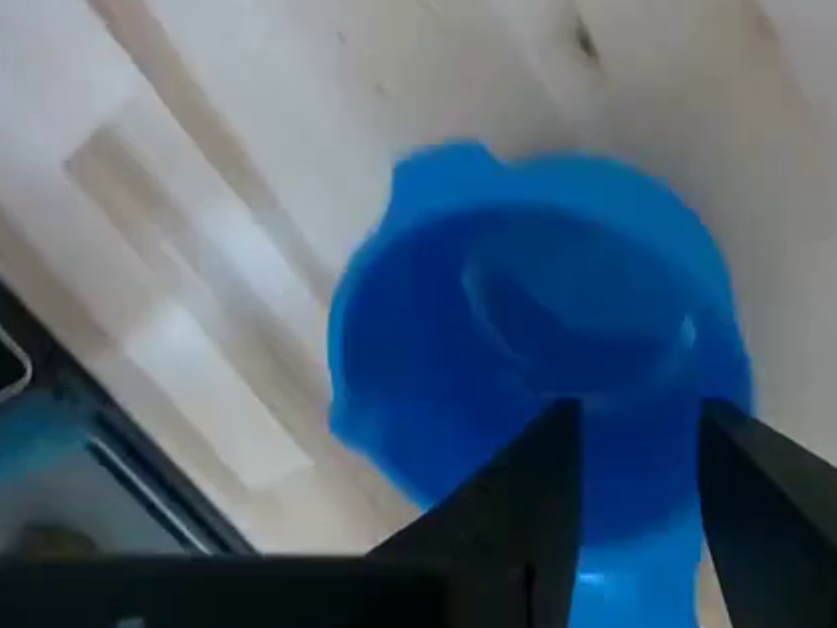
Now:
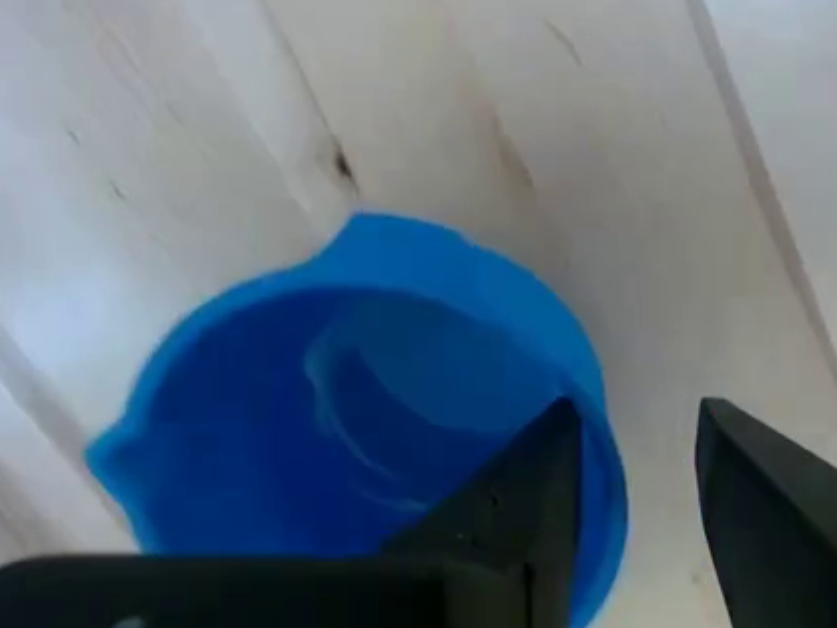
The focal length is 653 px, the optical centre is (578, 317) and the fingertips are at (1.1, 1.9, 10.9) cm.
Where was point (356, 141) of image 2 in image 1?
[600, 20]
